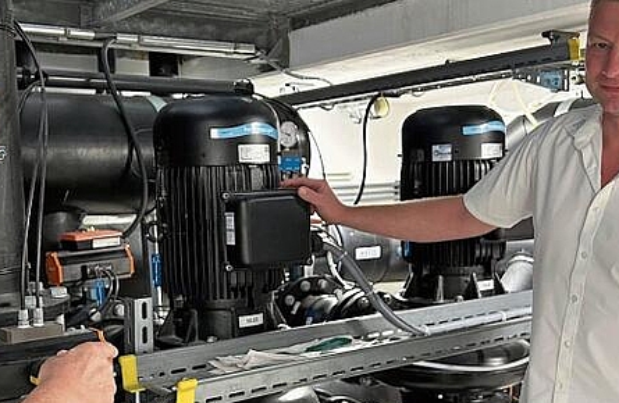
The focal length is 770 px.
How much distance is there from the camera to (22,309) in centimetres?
124

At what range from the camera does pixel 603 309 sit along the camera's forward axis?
4.42ft

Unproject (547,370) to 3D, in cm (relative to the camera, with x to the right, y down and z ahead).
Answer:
(42, 30, 141)

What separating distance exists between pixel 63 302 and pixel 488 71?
1358 mm

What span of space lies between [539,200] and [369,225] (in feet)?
1.15

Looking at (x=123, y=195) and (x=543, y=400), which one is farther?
(x=123, y=195)

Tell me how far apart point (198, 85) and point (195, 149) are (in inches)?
33.1

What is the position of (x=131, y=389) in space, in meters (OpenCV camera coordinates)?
(-0.28, 0.29, 1.18)

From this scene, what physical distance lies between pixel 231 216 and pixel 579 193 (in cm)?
63

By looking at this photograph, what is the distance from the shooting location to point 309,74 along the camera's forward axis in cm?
306

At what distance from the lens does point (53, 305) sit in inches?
51.7

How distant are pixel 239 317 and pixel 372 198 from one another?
11.0 ft

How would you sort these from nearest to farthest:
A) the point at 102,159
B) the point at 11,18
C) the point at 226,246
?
the point at 11,18, the point at 226,246, the point at 102,159

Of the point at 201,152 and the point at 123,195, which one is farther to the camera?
the point at 123,195

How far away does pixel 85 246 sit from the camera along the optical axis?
154 cm

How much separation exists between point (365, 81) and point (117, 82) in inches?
32.0

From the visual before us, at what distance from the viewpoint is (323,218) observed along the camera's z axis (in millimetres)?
1636

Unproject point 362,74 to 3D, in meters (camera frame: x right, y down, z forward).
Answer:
(0.21, -0.51, 3.16)

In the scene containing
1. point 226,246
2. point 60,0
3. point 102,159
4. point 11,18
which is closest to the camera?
point 11,18

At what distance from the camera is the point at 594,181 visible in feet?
4.60

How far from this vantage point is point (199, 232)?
1.54 metres

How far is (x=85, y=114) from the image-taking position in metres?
1.82
